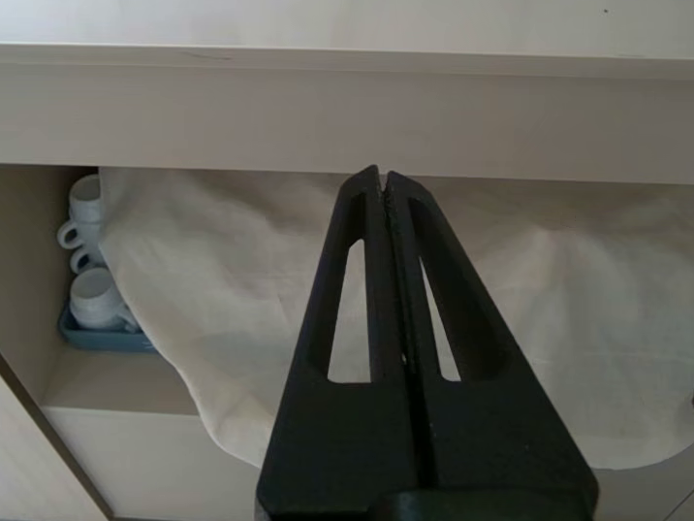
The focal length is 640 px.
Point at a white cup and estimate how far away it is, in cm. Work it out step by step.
Position in the image: (97, 304)
Edge pixels: (80, 274), (109, 329)
Span in pixels = √((109 - 80)² + (329 - 274)²) = 62 px
True span ≈ 7.7 cm
Distance = focal length × true span / span in pixels = 640 × 7.7 / 62 = 79.5 cm
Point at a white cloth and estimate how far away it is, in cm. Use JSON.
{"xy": [592, 252], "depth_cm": 65.6}
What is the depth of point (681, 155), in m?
0.422
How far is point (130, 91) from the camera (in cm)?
41.6
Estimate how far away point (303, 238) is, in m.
0.700
